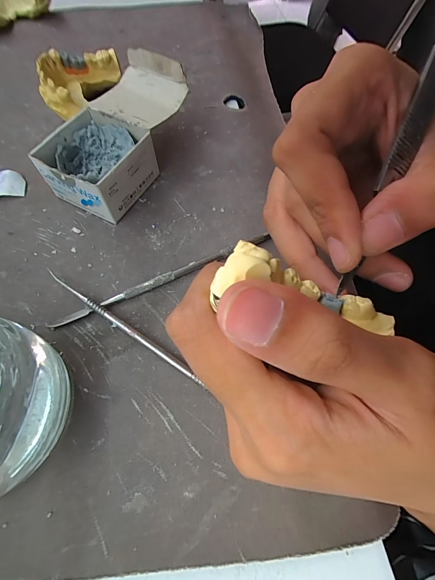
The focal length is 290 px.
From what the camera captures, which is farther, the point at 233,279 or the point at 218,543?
the point at 218,543

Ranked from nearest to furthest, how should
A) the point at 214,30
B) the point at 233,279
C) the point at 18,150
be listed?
1. the point at 233,279
2. the point at 18,150
3. the point at 214,30

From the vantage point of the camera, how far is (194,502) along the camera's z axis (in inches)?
5.00

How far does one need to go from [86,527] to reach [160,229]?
155 mm

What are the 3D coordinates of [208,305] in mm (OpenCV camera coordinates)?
(-3, 4, 85)

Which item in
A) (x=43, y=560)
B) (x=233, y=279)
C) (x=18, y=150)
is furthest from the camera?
(x=18, y=150)

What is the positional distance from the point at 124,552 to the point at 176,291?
0.116 meters

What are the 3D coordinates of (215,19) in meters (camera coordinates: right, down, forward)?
(-0.003, -0.293, 0.301)

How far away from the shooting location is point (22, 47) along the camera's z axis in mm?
276

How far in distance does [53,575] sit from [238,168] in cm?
23.6

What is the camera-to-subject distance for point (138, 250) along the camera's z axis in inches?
7.16

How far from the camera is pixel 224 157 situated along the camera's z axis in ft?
0.709

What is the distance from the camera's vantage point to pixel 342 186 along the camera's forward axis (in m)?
0.091

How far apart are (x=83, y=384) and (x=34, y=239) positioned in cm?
10.3

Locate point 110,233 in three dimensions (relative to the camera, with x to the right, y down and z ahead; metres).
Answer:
(-0.071, -0.038, 0.187)

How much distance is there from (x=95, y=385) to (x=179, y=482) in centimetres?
6.1

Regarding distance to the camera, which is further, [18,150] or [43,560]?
[18,150]

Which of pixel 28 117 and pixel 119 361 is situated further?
pixel 28 117

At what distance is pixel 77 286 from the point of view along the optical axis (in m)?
0.170

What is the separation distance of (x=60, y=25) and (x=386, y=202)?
1.315 ft

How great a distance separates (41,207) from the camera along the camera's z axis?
0.194m

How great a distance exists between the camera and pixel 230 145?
222 millimetres

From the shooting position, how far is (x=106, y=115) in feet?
0.606
